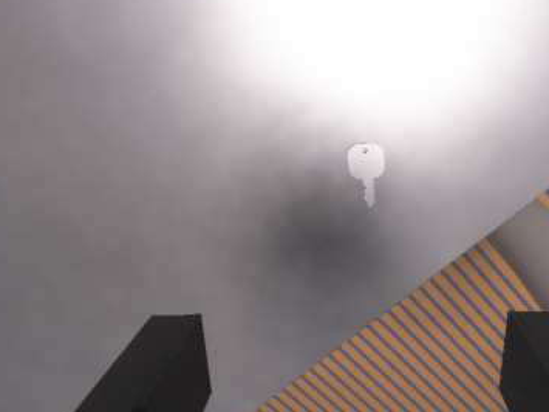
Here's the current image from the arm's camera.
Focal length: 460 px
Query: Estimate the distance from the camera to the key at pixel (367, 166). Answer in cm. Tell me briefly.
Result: About 34.1 cm.
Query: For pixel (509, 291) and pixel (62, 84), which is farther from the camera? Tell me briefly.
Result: It would be pixel (509, 291).
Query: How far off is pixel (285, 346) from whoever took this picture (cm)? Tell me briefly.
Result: Its depth is about 40.8 cm.
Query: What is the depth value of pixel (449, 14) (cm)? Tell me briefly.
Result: Pixel (449, 14) sits about 30.1 cm away.
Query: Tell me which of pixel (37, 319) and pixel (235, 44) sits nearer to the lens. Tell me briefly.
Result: Pixel (235, 44) is closer to the camera.
